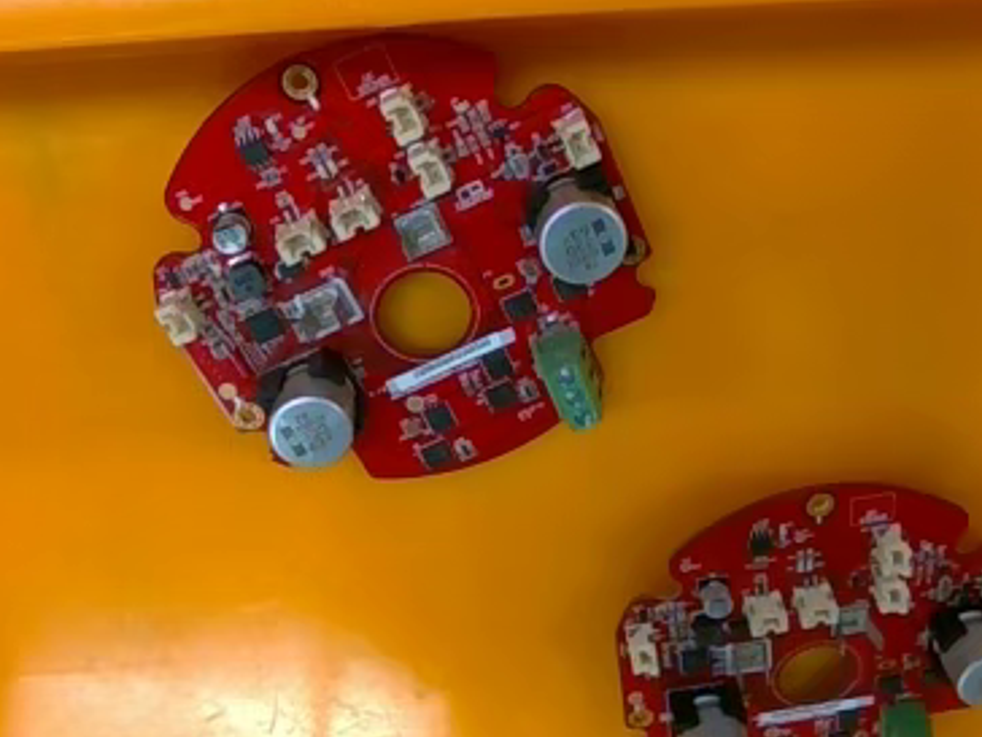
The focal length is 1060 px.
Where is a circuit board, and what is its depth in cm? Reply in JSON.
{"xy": [298, 209], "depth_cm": 19.5}
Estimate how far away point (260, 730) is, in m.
0.251
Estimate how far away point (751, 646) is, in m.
0.240
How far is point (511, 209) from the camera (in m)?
0.201
